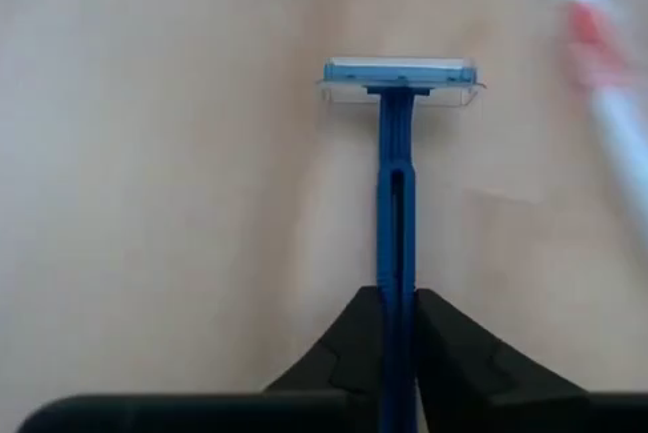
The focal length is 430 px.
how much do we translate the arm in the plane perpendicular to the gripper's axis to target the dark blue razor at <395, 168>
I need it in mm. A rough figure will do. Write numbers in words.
Left one millimetre, up thirty-five millimetres.
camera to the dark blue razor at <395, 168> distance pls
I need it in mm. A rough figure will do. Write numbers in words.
One hundred five millimetres.
